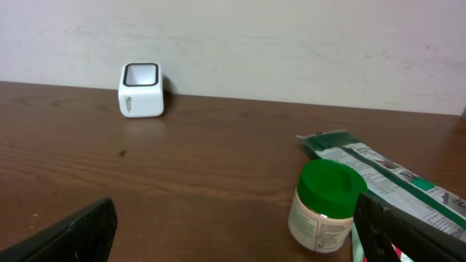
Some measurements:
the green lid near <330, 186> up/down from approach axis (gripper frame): 0.076 m down.
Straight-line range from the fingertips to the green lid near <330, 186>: 0.171 m.
